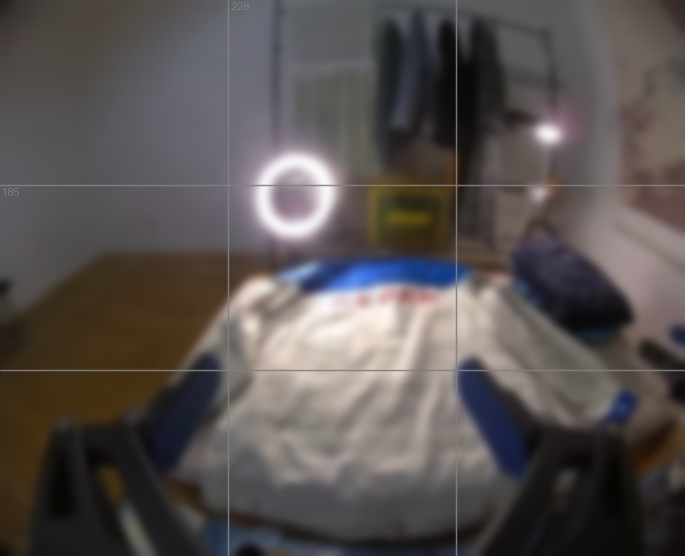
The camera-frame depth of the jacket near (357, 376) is 42 centimeters.
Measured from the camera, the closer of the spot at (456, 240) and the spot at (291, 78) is the spot at (291, 78).
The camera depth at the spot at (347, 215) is 137 centimeters.
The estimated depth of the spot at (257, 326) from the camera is 52 centimeters.
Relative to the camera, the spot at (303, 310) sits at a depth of 60 centimeters.
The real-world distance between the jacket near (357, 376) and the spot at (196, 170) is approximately 187 centimeters.
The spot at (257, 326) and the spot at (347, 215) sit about 96 centimeters from each other.
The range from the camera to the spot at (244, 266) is 172 centimeters.
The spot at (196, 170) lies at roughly 168 centimeters from the camera.
